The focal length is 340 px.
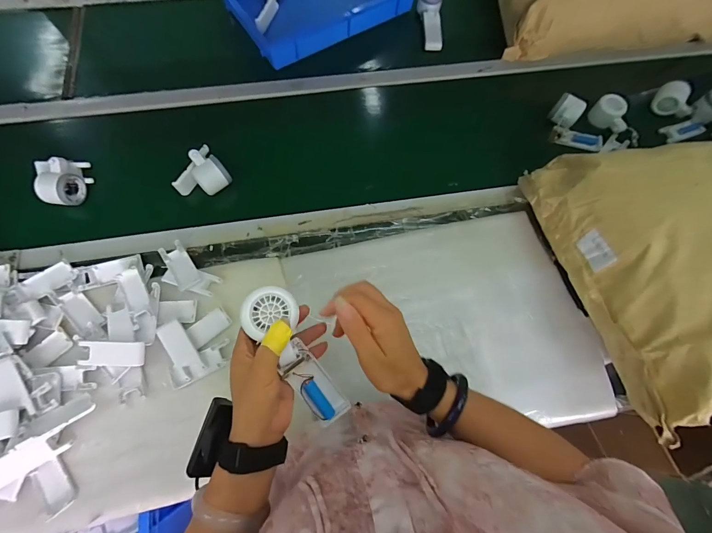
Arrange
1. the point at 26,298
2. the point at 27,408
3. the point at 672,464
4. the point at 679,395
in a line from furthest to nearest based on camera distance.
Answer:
the point at 672,464
the point at 26,298
the point at 27,408
the point at 679,395

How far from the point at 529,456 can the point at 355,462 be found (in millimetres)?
182

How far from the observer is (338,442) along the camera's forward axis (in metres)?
0.419

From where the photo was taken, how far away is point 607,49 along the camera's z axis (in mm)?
803

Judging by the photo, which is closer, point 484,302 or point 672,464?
point 484,302

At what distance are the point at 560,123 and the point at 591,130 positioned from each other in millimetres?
100

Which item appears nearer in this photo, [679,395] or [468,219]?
[679,395]

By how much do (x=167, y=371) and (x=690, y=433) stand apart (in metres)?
1.087

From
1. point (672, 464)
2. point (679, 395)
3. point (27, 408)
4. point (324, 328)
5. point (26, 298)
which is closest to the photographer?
point (324, 328)

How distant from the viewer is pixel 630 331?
0.475m

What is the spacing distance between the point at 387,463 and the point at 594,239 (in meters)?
0.462

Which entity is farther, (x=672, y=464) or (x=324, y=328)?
(x=672, y=464)

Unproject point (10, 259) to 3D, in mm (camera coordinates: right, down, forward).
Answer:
(-614, -13, 601)

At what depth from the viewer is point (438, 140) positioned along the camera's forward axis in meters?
0.766

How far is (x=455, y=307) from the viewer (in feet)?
1.994

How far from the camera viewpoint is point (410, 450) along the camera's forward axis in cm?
29.7

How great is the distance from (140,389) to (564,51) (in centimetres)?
111.6

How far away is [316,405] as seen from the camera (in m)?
0.377

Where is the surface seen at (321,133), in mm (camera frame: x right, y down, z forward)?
(-85, -326, 826)

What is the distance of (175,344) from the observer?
554 mm

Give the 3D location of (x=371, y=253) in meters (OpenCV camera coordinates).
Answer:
(0.029, -0.024, 0.628)

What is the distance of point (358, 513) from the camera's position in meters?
0.254

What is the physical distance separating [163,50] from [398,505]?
107.3cm
